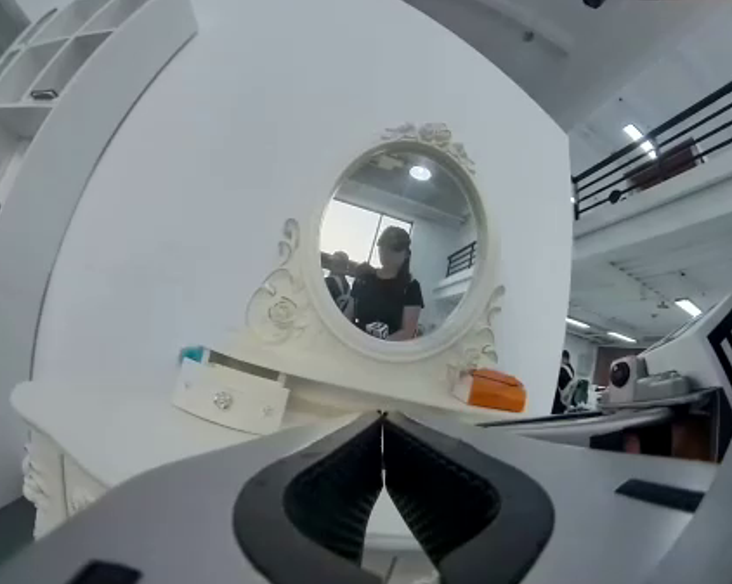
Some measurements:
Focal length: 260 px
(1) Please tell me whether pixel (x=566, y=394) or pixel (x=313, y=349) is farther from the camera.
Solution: Pixel (x=566, y=394).
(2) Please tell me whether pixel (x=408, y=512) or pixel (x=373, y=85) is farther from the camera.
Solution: Pixel (x=373, y=85).
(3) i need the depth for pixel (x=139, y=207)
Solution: 61.1 cm.
